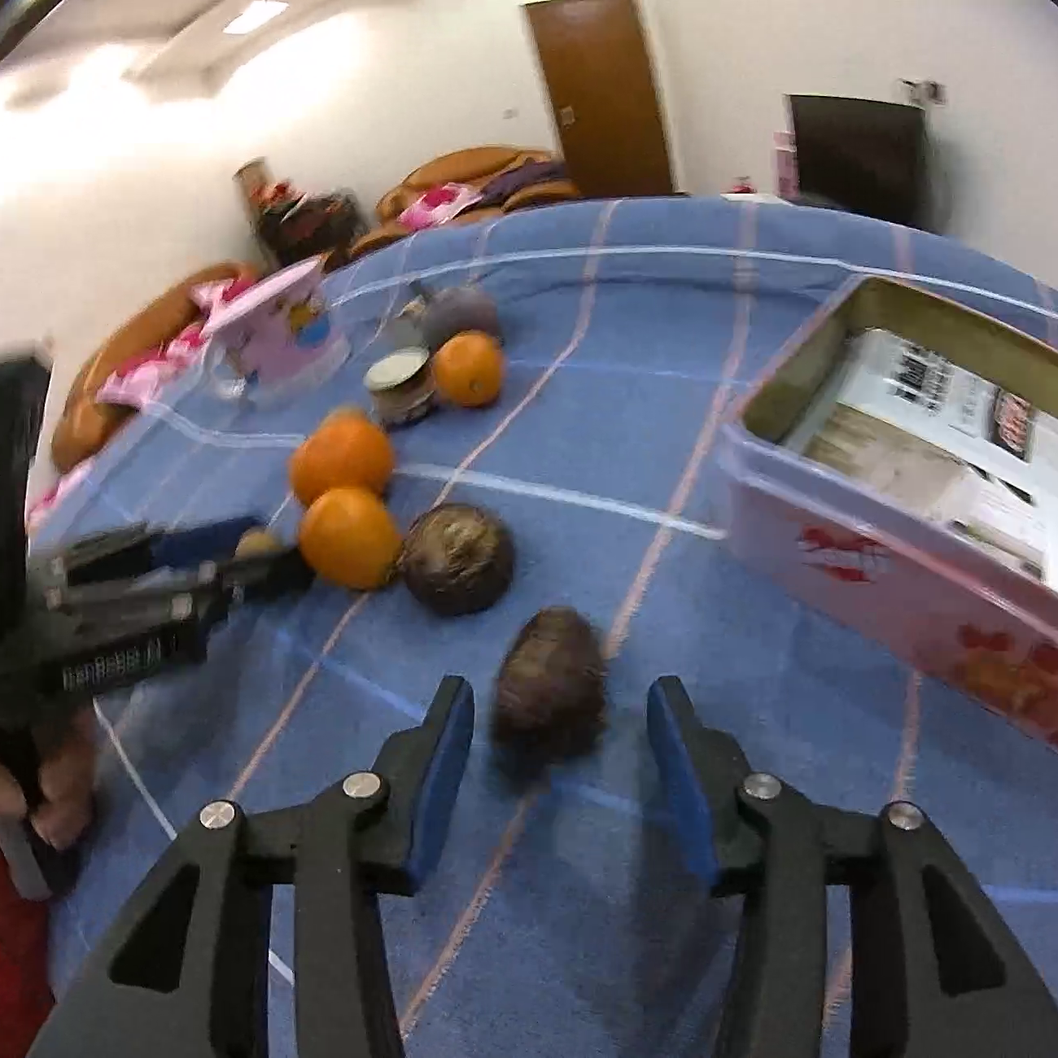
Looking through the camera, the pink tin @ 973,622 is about 8.8 cm away.
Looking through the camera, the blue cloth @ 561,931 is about 9.2 cm away.
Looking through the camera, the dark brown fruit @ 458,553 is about 14.8 cm away.
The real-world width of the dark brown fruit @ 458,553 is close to 3.6 cm.
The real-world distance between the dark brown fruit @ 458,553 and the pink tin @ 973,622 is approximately 14.4 cm.
